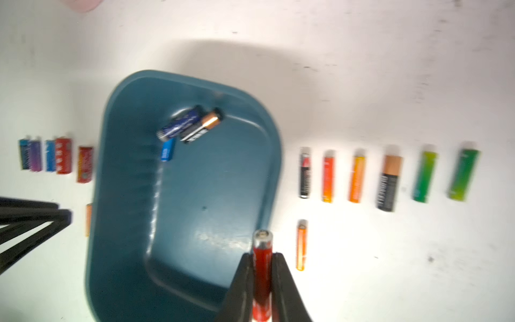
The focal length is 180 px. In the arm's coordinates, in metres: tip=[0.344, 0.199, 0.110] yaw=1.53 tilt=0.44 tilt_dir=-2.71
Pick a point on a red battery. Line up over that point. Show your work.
Red battery: at (262, 244)
Where the gripper would land: (258, 263)
Offset right in the image ≈ 0.003 m
Offset up in the image ≈ 0.016 m
Image right, in the arm's axes = (cos(yaw), sin(yaw)) = (cos(1.53), sin(1.53)) = (0.041, 0.999)
Image up, in the arm's axes = (-sin(yaw), cos(yaw)) = (-0.999, 0.041)
Move = offset right × image right + offset up × image up = 0.003 × (0.041, 0.999) + 0.016 × (-0.999, 0.041) = (-0.016, 0.004) m
New position = tip + move = (0.344, 0.199) + (-0.016, 0.004) = (0.328, 0.203) m
Length of the move = √((-0.016)² + 0.004²) = 0.016 m
Already lined up (within 0.02 m)? 0.016 < 0.02, so yes
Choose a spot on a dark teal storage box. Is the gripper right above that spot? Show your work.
Dark teal storage box: at (223, 181)
Where the gripper would land: (258, 263)
Offset right in the image ≈ -0.063 m
Offset up in the image ≈ 0.020 m
Image right, in the arm's axes = (cos(yaw), sin(yaw)) = (cos(1.53), sin(1.53)) = (0.041, 0.999)
Image up, in the arm's axes = (-sin(yaw), cos(yaw)) = (-0.999, 0.041)
Move = offset right × image right + offset up × image up = -0.063 × (0.041, 0.999) + 0.020 × (-0.999, 0.041) = (-0.023, -0.062) m
New position = tip + move = (0.344, 0.199) + (-0.023, -0.062) = (0.321, 0.137) m
Length of the move = √((-0.023)² + (-0.062)²) = 0.066 m
Lined up (within 0.02 m)? 0.066 ≥ 0.02, so no
